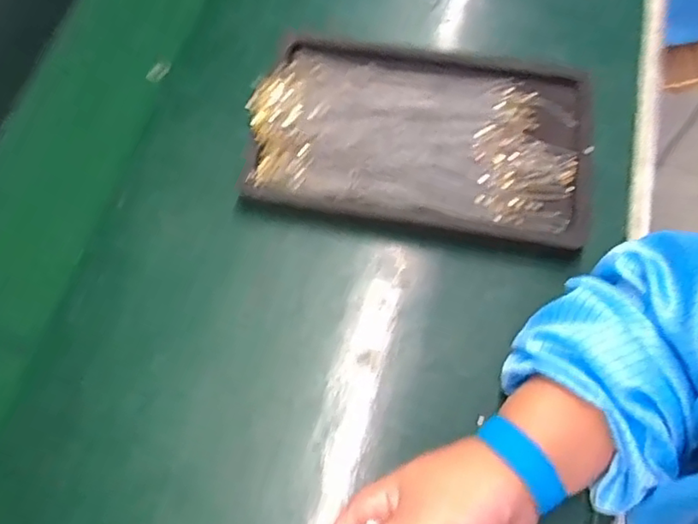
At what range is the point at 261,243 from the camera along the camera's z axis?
448 mm

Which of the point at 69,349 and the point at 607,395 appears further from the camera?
the point at 69,349

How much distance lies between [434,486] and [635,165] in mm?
292

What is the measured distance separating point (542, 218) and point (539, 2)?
25.5 centimetres

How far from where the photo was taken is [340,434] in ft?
1.281

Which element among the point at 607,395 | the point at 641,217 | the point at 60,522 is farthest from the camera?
the point at 641,217

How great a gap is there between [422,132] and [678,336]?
22.1cm

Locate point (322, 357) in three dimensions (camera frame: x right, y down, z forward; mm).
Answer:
(-18, 66, 420)

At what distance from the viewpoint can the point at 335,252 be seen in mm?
442

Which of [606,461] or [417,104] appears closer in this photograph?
[606,461]

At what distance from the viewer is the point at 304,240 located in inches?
17.59

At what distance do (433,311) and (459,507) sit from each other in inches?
5.52

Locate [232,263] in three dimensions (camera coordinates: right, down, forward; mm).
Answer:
(-84, 1, 440)

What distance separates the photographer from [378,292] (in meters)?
0.426

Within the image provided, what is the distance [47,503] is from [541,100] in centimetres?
44.3

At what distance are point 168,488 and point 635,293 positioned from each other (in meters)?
0.307

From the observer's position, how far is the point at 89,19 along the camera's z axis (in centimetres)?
55.6

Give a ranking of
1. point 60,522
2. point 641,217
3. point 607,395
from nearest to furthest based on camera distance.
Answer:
point 607,395 → point 60,522 → point 641,217

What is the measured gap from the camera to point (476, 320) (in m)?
0.413

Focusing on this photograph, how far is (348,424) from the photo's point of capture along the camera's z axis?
39.3cm

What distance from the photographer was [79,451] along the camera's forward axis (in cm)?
39.6

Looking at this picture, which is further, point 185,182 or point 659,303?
point 185,182

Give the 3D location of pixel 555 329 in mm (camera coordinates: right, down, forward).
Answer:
(116, 38, 341)
